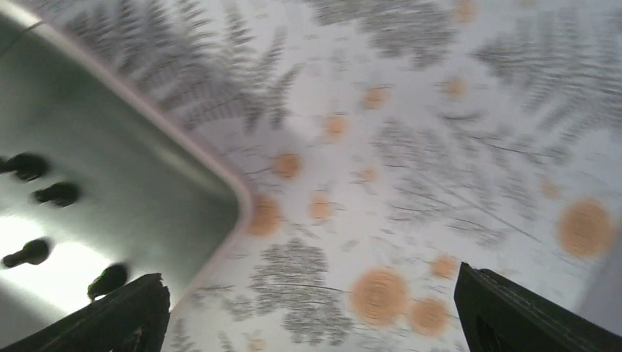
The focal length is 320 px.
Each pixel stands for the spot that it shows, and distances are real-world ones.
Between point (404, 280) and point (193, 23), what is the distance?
0.23 meters

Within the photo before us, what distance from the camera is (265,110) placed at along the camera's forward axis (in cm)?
21.7

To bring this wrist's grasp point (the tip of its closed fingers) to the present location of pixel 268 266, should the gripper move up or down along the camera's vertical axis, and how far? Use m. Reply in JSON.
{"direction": "down", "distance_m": 0.027}

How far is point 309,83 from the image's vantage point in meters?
0.22

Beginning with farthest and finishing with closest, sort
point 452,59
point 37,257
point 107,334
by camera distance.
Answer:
point 452,59 → point 37,257 → point 107,334

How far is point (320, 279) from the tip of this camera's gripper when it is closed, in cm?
13.3

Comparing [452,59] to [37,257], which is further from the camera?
[452,59]

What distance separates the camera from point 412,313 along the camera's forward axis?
0.758 ft

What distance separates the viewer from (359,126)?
0.23 meters

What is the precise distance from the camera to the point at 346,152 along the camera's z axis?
0.22 m

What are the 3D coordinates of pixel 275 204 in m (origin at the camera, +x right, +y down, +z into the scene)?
(-0.026, 0.018, 0.219)

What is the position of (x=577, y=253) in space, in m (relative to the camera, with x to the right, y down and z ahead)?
(0.210, 0.059, 0.247)

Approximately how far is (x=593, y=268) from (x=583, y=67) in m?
0.16

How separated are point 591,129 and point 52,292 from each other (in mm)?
405

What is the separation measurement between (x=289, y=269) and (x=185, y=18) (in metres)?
0.18

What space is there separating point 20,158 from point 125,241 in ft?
0.26

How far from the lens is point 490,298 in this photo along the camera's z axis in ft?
0.27

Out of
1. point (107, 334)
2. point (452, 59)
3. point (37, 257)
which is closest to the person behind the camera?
point (107, 334)

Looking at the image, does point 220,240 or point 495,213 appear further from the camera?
point 495,213

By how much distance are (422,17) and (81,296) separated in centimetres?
30.2

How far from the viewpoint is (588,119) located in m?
0.25

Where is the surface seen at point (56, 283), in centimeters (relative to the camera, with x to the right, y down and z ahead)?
(-16.2, 6.6, 19.7)

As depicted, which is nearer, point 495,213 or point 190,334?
point 190,334

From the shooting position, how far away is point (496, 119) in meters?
0.24

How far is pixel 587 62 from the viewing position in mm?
246

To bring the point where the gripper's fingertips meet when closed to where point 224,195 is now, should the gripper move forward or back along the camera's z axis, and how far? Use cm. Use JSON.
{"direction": "forward", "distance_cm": 11.5}

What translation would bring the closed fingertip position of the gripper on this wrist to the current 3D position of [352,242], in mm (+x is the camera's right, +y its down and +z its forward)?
(27, 11, 130)
